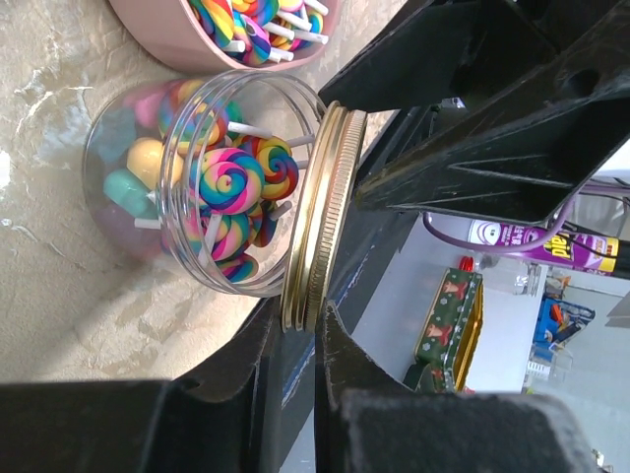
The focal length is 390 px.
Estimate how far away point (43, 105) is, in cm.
12.6
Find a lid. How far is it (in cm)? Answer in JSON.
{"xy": [333, 165], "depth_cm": 10.8}
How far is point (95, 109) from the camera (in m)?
0.140
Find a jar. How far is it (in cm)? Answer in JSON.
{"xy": [200, 165], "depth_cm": 12.6}
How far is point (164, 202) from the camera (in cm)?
12.6
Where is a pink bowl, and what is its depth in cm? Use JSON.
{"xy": [167, 29], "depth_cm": 12.6}
